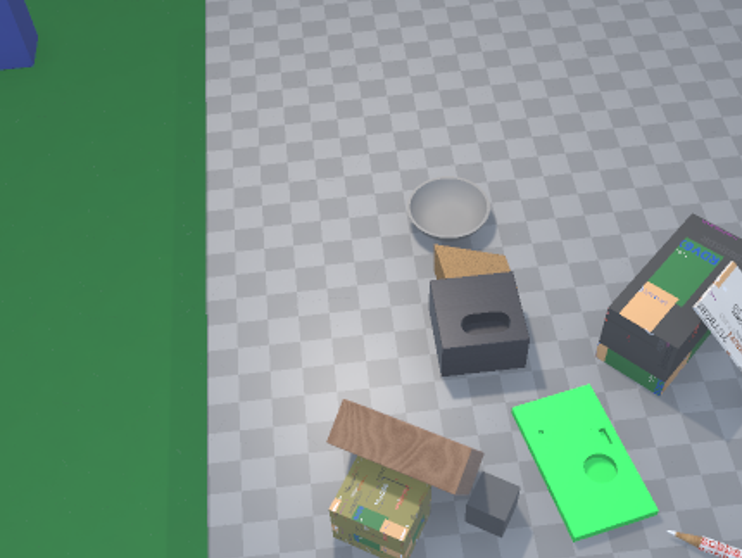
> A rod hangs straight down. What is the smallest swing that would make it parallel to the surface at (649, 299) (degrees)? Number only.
90
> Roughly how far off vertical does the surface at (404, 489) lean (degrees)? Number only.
90
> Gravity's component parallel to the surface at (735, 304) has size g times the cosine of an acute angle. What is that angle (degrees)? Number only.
54
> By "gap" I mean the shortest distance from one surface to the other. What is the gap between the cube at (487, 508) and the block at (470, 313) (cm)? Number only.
11
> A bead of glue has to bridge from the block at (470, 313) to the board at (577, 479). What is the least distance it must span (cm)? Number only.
4
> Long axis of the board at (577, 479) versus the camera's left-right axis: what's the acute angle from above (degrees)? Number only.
72
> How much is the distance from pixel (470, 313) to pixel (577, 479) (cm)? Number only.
17
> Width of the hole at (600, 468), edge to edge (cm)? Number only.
3
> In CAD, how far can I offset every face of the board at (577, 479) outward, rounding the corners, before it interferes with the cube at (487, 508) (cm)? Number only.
3
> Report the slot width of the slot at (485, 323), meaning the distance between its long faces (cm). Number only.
2
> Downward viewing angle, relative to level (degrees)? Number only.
52
